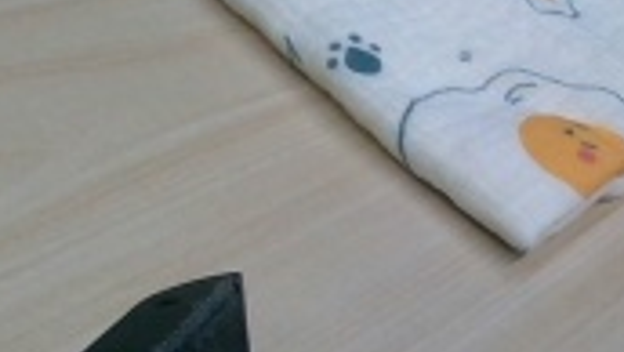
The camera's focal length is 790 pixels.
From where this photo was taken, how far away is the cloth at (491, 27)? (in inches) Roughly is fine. 9 in, roughly.
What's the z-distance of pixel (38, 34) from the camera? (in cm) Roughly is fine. 23 cm, roughly.
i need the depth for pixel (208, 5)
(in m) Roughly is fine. Pixel (208, 5) sits about 0.25 m away.
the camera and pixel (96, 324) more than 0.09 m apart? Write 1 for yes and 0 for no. 1
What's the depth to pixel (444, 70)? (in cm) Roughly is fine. Maybe 22 cm.
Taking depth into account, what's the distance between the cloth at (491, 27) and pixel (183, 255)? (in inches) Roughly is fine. 5 in
